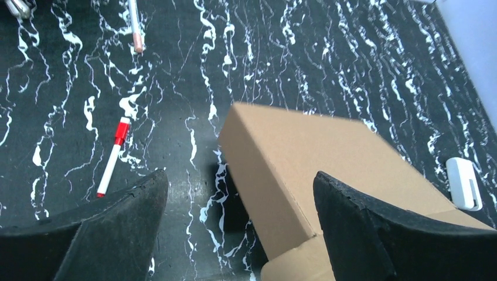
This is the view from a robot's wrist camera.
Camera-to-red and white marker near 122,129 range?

35.0cm

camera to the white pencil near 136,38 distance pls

40.6cm

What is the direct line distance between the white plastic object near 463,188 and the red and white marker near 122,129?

62.7cm

